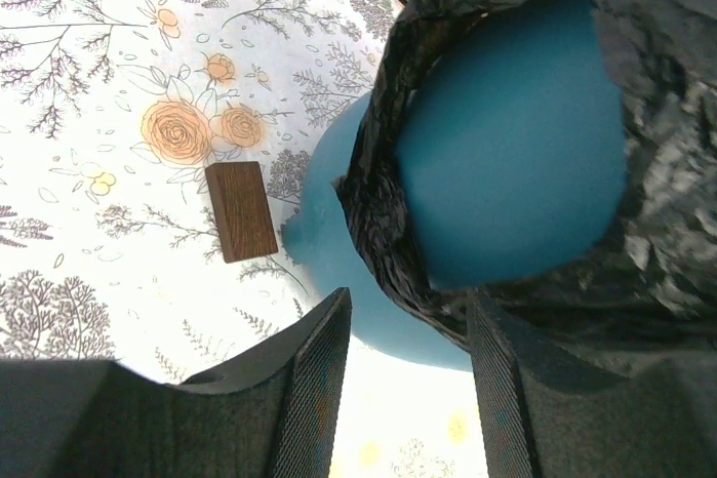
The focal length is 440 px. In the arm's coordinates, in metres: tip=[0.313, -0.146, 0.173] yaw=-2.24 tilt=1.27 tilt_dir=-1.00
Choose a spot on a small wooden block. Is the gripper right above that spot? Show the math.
Small wooden block: at (237, 195)
Going straight down, the gripper lands at: (211, 316)
Gap right in the image ≈ 0.001 m
Gap up in the image ≈ 0.071 m
Image right, in the arm's axes = (cos(yaw), sin(yaw)) = (cos(-2.24), sin(-2.24)) = (-0.620, -0.784)
Image up, in the arm's axes = (-sin(yaw), cos(yaw)) = (0.784, -0.620)
Move = gap right × image right + gap up × image up = 0.001 × (-0.620, -0.784) + 0.071 × (0.784, -0.620) = (0.055, -0.045) m
Goal = tip + move = (0.313, -0.146) + (0.055, -0.045) = (0.368, -0.191) m
Length of the move = √(0.055² + (-0.045)²) = 0.071 m
Lined up (within 0.02 m)? 0.071 ≥ 0.02, so no
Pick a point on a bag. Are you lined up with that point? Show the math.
Bag: at (714, 270)
Going straight down, the gripper lands at: (211, 316)
Gap right in the image ≈ 0.026 m
Gap up in the image ≈ 0.000 m
Image right, in the arm's axes = (cos(yaw), sin(yaw)) = (cos(-2.24), sin(-2.24)) = (-0.620, -0.784)
Image up, in the arm's axes = (-sin(yaw), cos(yaw)) = (0.784, -0.620)
Move = gap right × image right + gap up × image up = 0.026 × (-0.620, -0.784) + 0.000 × (0.784, -0.620) = (-0.016, -0.020) m
Goal = tip + move = (0.313, -0.146) + (-0.016, -0.020) = (0.297, -0.166) m
Length of the move = √((-0.016)² + (-0.020)²) = 0.026 m
Lined up (within 0.02 m)? 0.026 ≥ 0.02, so no
